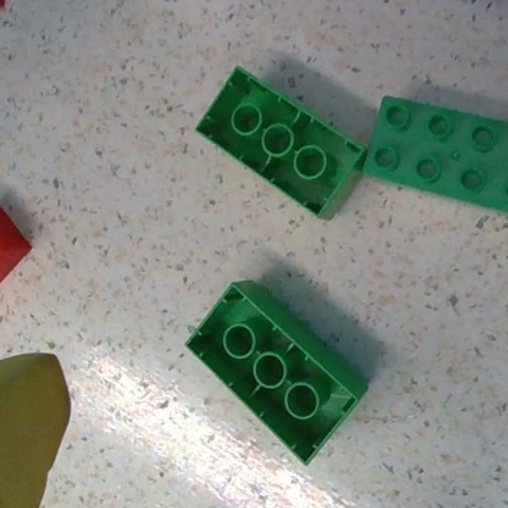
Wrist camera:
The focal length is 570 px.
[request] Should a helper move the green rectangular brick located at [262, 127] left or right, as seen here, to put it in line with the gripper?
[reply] Right
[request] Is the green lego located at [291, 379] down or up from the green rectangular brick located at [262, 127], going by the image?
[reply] Down
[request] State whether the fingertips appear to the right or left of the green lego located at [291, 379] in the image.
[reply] Right
